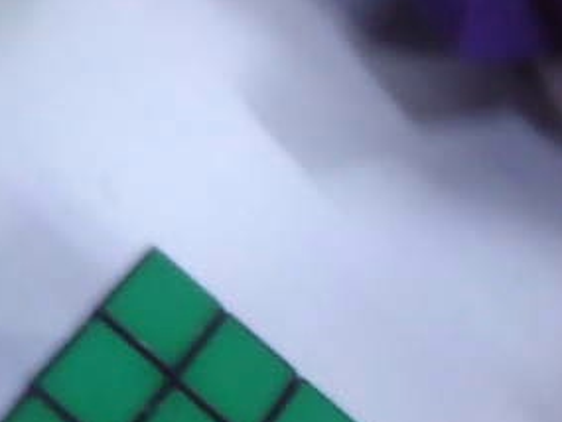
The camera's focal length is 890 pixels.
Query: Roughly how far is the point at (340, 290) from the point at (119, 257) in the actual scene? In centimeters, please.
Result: Around 6.6 cm, point to point.
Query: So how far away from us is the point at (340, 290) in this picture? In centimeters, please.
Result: About 25.6 cm.
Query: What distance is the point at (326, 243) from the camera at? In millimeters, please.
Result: 262 mm, roughly.
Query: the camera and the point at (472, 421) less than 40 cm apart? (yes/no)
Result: Yes
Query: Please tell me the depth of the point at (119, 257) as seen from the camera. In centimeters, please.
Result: Its depth is about 22.8 cm.
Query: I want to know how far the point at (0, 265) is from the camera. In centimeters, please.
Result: Estimated at 21.2 cm.
